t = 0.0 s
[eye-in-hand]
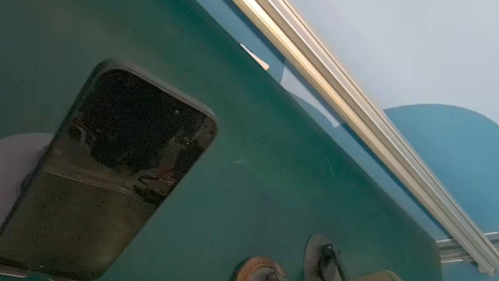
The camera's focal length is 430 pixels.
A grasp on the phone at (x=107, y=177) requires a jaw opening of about 6.8 cm.
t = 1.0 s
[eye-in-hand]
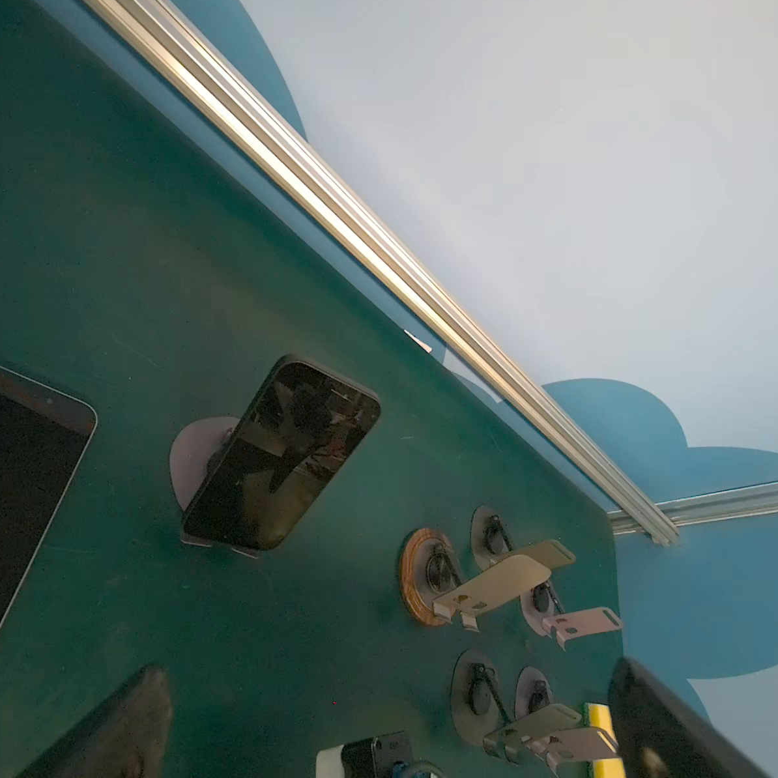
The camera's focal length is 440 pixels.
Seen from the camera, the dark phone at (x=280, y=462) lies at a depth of 26.8 cm.
